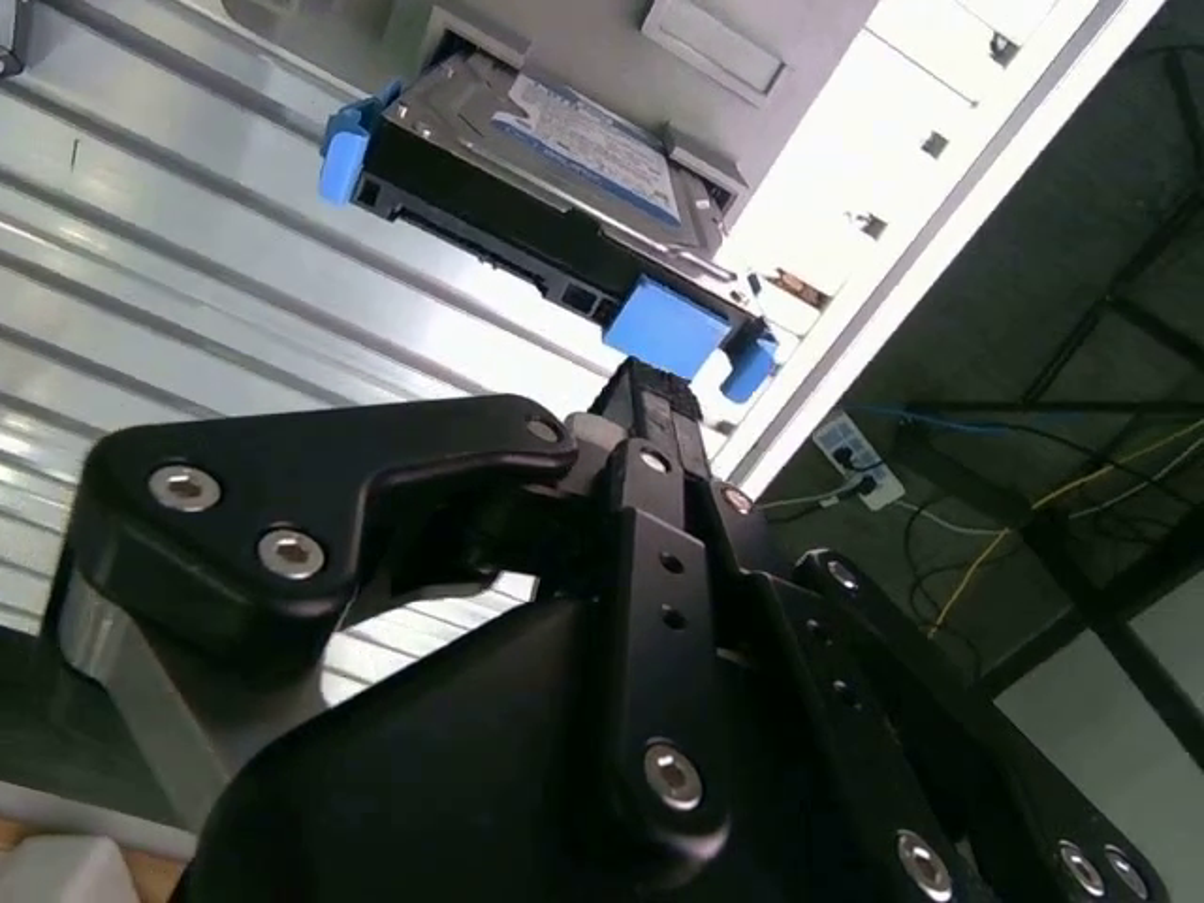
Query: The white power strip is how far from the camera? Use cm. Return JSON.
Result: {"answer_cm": 135.1}
